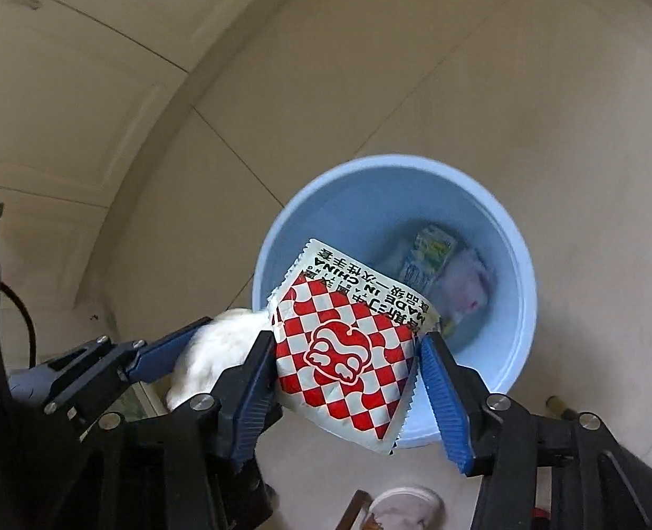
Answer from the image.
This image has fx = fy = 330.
> From the camera's point of view, how much farther is pixel x=242, y=43 than pixel x=462, y=405?
[1] 304.8 centimeters
[2] 61.0 centimeters
[3] 104.3 centimeters
[4] 178.3 centimeters
2
> From the camera's point of view, how much farther is pixel x=174, y=63 than pixel x=430, y=377?
[1] 51.4 centimeters
[2] 140.4 centimeters
[3] 85.0 centimeters
[4] 232.0 centimeters
1
> From the camera's point of view, how much farther is pixel x=289, y=147 than pixel x=172, y=498?
[1] 55.6 centimeters
[2] 32.7 centimeters
1
> distance camera pixel x=319, y=471
[1] 126.8 centimeters
[2] 32.7 centimeters
[3] 51.3 centimeters
[4] 80.7 centimeters
3
> What is the direct line distance between pixel x=289, y=147 and pixel x=172, y=498?
[1] 33.7 centimeters
[2] 113.7 centimeters
[3] 61.9 centimeters
3
